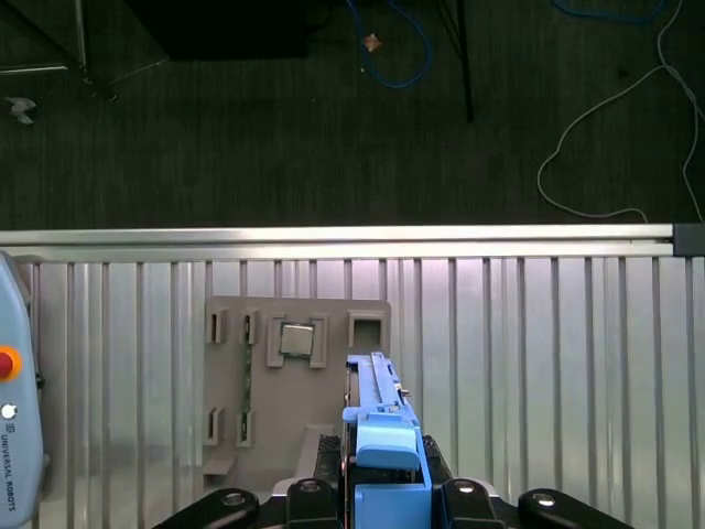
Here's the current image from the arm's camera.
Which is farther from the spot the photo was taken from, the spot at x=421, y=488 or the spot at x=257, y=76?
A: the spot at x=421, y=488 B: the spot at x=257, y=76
B: the spot at x=257, y=76

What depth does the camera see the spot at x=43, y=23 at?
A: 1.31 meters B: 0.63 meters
A: 1.31 meters

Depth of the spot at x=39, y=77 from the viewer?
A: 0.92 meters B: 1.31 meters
B: 1.31 meters

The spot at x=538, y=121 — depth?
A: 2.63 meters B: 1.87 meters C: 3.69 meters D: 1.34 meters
D: 1.34 meters

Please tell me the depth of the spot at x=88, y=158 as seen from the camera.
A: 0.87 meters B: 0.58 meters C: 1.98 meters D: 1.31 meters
D: 1.31 meters

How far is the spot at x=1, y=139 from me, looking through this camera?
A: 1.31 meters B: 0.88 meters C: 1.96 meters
A: 1.31 meters

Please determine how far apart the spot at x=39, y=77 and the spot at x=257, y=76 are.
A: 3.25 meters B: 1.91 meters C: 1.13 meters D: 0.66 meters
D: 0.66 meters

